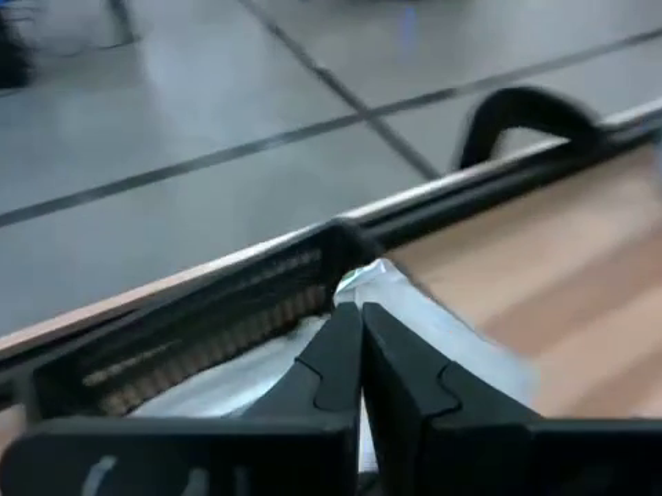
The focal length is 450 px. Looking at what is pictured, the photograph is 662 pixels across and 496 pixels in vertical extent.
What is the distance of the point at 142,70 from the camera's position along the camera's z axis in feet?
6.538

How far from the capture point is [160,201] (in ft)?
4.612

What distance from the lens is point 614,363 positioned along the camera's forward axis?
0.737ft

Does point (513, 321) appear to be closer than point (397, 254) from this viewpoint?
Yes

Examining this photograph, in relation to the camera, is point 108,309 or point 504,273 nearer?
point 108,309

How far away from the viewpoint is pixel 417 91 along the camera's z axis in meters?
1.952

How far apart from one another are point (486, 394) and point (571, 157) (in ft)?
1.003

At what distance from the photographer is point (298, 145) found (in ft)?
5.391

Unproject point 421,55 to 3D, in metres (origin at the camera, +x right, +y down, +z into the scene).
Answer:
(0.445, -0.950, 2.220)

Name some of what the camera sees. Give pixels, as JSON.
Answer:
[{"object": "thin white packet", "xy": [410, 310]}]

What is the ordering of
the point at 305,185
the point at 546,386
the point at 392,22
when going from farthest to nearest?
the point at 392,22
the point at 305,185
the point at 546,386

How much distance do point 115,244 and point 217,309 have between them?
121.5 cm

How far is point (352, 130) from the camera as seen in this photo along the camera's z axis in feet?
5.658

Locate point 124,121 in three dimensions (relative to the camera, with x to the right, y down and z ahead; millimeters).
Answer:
(-798, -487, 1710)

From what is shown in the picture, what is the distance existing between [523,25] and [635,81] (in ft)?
2.414

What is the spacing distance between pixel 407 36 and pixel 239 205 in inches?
61.32

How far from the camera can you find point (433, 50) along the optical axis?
226.4 centimetres

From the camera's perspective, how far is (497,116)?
358 mm
